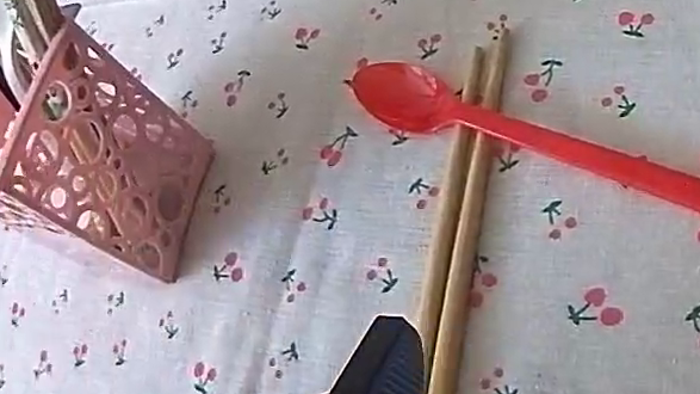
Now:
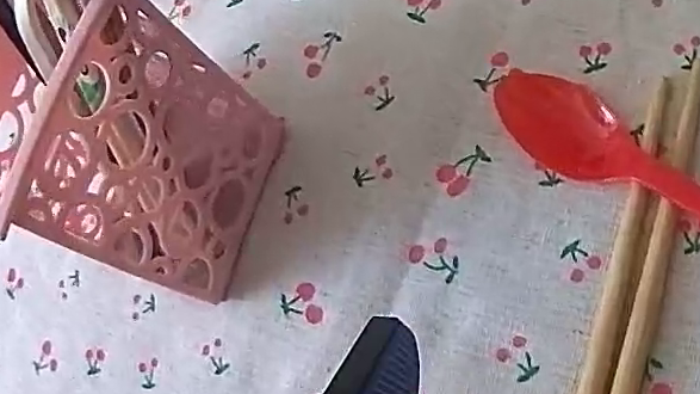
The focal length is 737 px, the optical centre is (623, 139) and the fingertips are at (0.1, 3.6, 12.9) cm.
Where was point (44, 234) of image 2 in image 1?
[25, 207]
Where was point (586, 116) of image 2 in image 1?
[420, 85]
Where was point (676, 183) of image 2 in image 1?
[489, 120]
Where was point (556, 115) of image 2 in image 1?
[399, 90]
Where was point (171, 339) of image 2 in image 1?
[136, 321]
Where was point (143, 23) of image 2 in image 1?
[93, 56]
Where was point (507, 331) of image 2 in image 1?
[373, 256]
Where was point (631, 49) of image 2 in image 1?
[454, 34]
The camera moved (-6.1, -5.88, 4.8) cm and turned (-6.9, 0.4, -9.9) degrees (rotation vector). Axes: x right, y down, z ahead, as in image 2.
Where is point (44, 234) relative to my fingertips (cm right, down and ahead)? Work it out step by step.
In image 1: (25, 207)
Lens distortion: too large to triangulate
Depth ≈ 13.7 cm
Right of the camera ≈ -14.1 cm
Down from the camera ≈ 2.3 cm
From the fingertips = (right, down, depth) - fingertips = (-14.1, 2.3, 13.7) - (0.1, 3.6, 12.9) = (-14.2, -1.3, 0.8) cm
Would closing now pinch that exact spot? no
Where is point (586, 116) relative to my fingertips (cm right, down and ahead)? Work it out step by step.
In image 1: (420, 85)
Lens distortion: small
Corrected for the turn = (420, 85) rotated by (6.9, -0.4, 9.9) degrees = (431, -41)
Disparity in y = -41 - 116 = -157 px
Pixels from centre = -41 - 139 = -180 px
Depth = (focal length · move down - pixels from centre · move ahead) / disparity = (737 · (-5.88) - (-180) · 4.8) / (-157) = (-4333.56 - (-864)) / (-157) = -3469.56 / (-157) = 22.1 cm
Right of the camera = (x - centre x) · depth / focal length = (586 - 623) · 22.1 / 737 = -1.1 cm
Down from the camera = (y - centre y) · depth / focal length = (116 - 139) · 22.1 / 737 = -0.7 cm
From the fingertips = (right, down, depth) - fingertips = (-1.1, -0.7, 22.1) - (0.1, 3.6, 12.9) = (-1.2, -4.3, 9.2) cm
Would closing now pinch that exact spot? no
